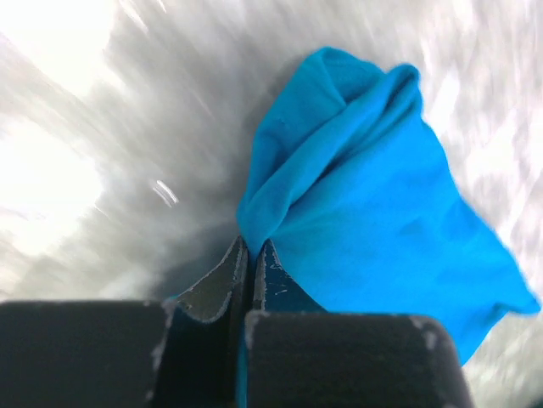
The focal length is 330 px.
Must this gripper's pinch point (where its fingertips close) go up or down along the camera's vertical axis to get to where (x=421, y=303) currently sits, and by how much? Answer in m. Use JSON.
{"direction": "down", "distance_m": 0.053}

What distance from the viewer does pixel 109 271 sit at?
16.6cm

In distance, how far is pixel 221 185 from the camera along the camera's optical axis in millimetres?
167

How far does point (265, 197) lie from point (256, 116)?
1.55 inches

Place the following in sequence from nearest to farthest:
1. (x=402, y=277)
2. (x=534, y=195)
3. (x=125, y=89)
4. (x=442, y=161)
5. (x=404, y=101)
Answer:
(x=125, y=89) → (x=404, y=101) → (x=442, y=161) → (x=402, y=277) → (x=534, y=195)

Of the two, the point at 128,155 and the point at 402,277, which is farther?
the point at 402,277

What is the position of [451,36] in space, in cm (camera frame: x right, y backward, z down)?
(9.7, -17.5, -9.0)

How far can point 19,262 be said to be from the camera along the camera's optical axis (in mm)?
150

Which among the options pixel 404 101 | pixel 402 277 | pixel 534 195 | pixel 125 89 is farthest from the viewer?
pixel 534 195

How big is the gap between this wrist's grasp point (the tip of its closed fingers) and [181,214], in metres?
0.044

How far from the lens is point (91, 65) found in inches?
5.12

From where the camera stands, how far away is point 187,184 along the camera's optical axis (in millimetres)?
161

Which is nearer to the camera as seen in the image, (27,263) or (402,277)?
(27,263)

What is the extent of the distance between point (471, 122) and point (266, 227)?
149 mm

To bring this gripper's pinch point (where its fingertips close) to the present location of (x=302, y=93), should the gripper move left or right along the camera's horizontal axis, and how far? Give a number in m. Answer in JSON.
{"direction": "right", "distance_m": 0.021}

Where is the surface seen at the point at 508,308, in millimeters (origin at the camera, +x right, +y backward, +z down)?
(202, -277, 87)

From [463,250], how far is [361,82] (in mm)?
144

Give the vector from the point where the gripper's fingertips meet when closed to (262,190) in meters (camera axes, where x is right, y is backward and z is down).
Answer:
(0.002, -0.005, -0.025)

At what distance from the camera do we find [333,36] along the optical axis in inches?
6.12

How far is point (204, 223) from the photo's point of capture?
0.565 feet

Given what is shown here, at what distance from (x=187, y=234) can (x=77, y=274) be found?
0.056m

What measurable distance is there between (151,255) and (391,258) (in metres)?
0.143

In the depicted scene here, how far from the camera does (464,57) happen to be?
18.3 centimetres

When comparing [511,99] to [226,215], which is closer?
[226,215]

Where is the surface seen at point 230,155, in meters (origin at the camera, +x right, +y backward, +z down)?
(-0.019, -0.162, -0.025)

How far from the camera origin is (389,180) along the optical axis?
0.185 m

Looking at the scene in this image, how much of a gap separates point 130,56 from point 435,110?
163 mm
